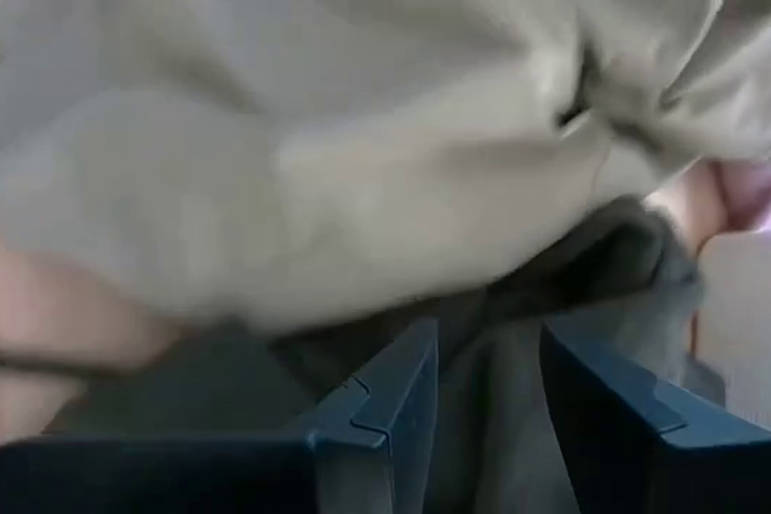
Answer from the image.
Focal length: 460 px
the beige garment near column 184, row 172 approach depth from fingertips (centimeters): 11.0
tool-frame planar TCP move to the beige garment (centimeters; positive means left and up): [12.7, 2.0]
